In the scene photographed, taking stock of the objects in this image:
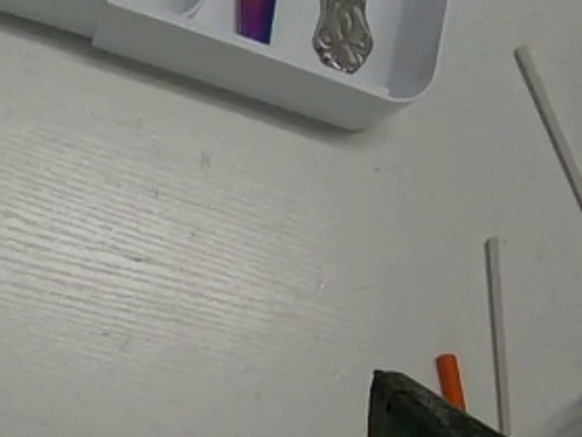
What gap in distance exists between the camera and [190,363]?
33.0 centimetres

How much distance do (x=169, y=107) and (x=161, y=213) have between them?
1.79 inches

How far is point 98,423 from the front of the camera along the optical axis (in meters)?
0.31

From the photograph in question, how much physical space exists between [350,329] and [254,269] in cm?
5.0

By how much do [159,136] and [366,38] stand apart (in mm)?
106

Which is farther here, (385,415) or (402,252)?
(402,252)

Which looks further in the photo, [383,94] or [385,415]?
[383,94]

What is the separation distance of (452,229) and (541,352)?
0.07 metres

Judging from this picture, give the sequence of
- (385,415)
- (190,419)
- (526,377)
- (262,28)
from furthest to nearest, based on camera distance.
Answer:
1. (526,377)
2. (262,28)
3. (190,419)
4. (385,415)

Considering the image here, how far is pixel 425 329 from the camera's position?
1.222 feet

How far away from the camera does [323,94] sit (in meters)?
0.34

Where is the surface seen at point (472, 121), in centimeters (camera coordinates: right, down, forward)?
(8.3, -4.4, 40.0)

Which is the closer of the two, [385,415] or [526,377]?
[385,415]

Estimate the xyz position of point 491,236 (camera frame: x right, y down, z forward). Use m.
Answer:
(0.091, 0.009, 0.394)

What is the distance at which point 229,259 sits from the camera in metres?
0.34

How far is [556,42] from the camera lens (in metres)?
0.43

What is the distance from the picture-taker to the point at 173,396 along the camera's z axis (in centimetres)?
32.5

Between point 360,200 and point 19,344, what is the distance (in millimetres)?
161

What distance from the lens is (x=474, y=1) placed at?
16.25 inches

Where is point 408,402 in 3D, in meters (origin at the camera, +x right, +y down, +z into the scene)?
(0.018, 0.028, 0.126)

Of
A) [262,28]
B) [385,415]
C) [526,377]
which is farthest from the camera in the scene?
[526,377]

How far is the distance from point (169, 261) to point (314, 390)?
3.27 inches

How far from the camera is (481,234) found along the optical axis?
0.39m
